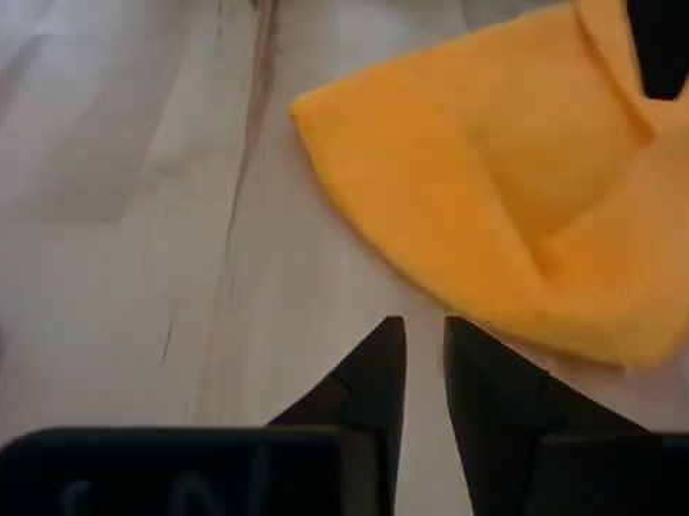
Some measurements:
(1) Distance of the orange towel seen at (503, 187) from the lens? Use a full sentence.
Solution: The camera is separated from the orange towel seen at (503, 187) by 21 centimetres.
(2) quick q: the point at (53, 207) farther from cam than the point at (98, 105)?
Solution: no
(3) If I drew a straight line from the point at (198, 313) to the orange towel seen at (503, 187), how long would it be? Use a full sentence.
Solution: The real-world distance between the point at (198, 313) and the orange towel seen at (503, 187) is approximately 14 centimetres.
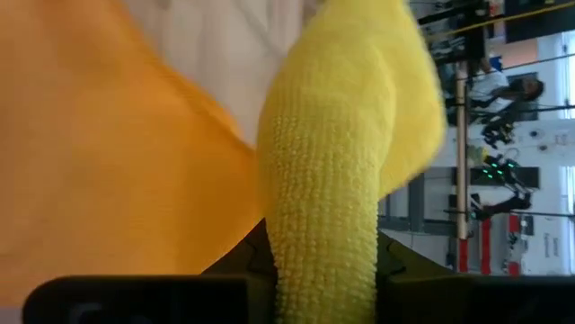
(4) Distance of the point at (526, 137) from the lens? Use a full sentence.
Solution: The camera is separated from the point at (526, 137) by 338 centimetres.
(5) quick q: the point at (188, 267) farther from cam than the point at (519, 113)?
Solution: no
(6) If I drew a straight line from the point at (301, 182) to the yellow towel seen at (337, 171), how long would it be? Use a full sentence.
Solution: The real-world distance between the point at (301, 182) and the yellow towel seen at (337, 171) is approximately 1 centimetre.
